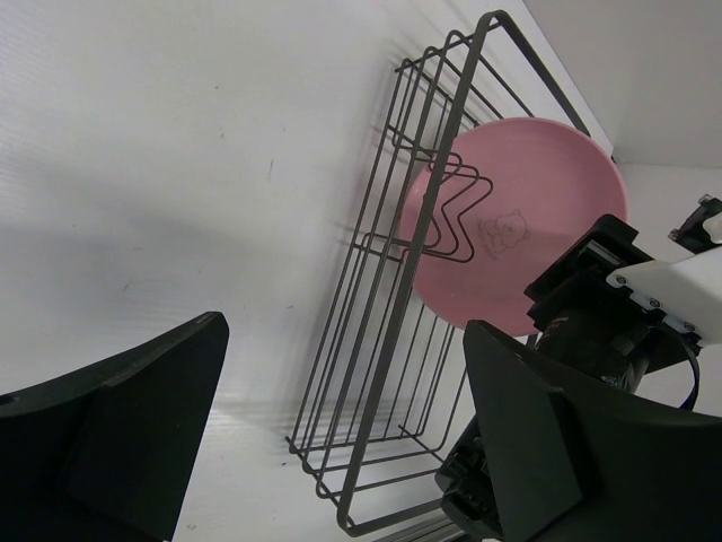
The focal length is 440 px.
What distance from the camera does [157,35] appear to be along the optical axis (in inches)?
10.44

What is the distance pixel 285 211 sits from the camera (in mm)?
358

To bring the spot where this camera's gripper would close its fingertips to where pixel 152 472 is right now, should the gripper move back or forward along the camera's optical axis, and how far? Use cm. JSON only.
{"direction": "back", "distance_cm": 4.9}

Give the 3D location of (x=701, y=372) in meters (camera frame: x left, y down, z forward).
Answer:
(-0.603, 0.172, 0.777)

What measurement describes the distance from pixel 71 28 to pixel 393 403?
43.9 centimetres

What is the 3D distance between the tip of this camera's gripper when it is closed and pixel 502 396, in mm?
59

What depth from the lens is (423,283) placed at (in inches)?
16.67

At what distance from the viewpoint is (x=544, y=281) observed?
304mm

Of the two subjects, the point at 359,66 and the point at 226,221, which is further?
the point at 359,66

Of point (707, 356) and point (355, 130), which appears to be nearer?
point (355, 130)

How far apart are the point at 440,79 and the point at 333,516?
481 millimetres

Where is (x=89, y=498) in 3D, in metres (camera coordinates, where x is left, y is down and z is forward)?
(0.048, 0.039, 0.077)

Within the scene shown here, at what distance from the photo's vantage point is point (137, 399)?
93 mm

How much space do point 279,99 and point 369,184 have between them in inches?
4.59

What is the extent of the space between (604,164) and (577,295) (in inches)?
6.10

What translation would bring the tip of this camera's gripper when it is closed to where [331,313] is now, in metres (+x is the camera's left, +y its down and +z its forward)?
(0.022, 0.019, 0.262)

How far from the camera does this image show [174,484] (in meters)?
0.112

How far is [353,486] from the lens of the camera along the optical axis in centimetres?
31.3

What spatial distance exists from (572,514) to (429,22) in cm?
45.5

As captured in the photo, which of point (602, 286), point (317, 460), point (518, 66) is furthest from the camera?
point (518, 66)

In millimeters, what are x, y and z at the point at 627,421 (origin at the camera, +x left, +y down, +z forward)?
(-38, 21, 62)

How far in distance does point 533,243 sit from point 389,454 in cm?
30.4

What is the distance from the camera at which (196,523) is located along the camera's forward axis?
360 mm

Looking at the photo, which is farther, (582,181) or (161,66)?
(582,181)

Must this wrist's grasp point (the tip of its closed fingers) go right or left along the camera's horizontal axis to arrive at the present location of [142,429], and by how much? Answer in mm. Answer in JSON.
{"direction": "left", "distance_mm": 41}

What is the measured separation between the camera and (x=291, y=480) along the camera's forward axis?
1.401ft

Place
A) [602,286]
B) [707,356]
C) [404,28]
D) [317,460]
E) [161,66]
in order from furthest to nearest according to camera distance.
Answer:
[707,356] > [317,460] > [404,28] > [161,66] > [602,286]
